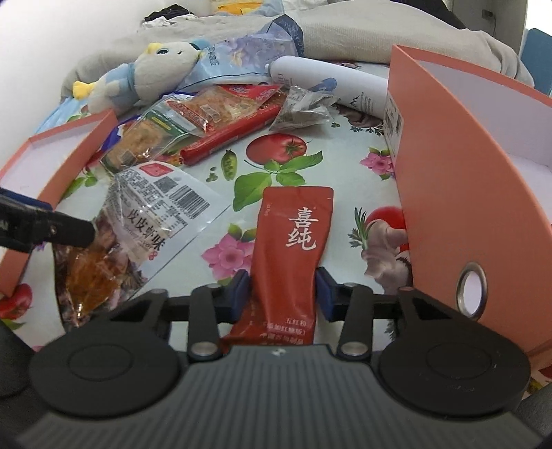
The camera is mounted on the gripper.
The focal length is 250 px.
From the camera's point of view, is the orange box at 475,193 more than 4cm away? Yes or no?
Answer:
yes
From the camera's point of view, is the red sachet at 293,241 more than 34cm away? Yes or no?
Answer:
no
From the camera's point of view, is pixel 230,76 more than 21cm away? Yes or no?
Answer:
yes
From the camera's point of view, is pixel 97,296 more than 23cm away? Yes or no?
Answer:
no
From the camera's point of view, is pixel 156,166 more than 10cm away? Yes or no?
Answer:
yes
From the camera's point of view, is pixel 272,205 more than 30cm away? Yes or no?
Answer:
no
